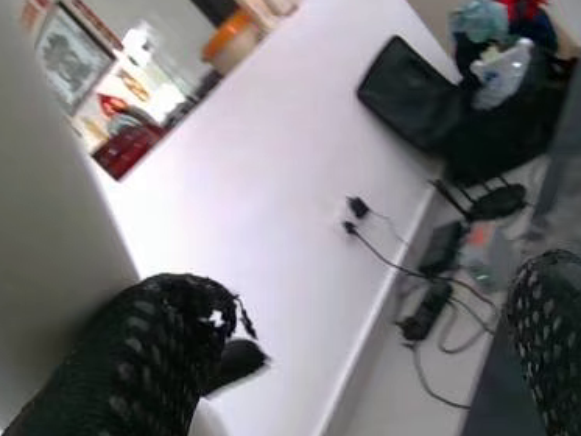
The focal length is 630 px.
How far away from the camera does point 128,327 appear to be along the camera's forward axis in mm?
74

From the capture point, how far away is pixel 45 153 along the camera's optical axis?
0.069m

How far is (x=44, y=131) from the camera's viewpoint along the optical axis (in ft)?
0.225

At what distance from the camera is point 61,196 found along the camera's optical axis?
0.239ft

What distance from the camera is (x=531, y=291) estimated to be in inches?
3.45

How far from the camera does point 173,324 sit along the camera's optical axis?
7.9 cm

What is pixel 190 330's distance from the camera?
0.082 m

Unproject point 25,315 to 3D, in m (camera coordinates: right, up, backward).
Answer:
(-0.033, -0.012, -0.078)

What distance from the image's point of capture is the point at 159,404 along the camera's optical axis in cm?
7.2

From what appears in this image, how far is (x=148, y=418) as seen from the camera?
6.8 cm
